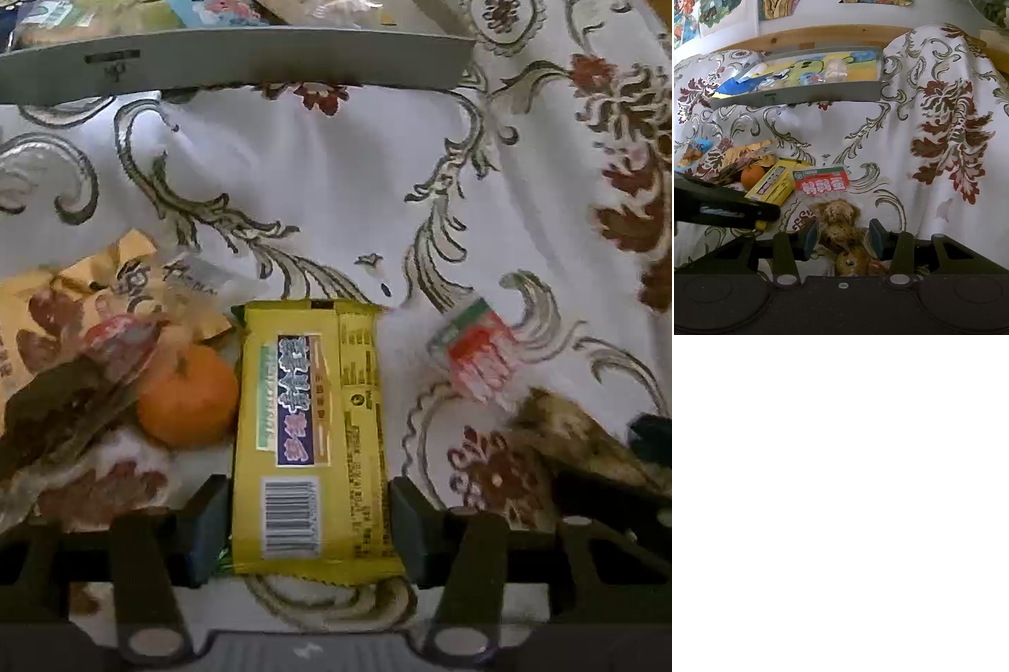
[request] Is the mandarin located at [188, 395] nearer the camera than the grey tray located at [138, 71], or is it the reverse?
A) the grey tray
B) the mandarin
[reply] B
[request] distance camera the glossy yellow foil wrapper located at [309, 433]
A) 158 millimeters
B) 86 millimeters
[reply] A
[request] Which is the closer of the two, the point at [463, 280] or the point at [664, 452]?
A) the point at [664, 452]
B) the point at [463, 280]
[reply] A
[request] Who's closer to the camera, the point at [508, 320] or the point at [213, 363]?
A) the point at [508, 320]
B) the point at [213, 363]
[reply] B
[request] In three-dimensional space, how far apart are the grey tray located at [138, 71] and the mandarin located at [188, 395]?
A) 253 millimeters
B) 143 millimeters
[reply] B
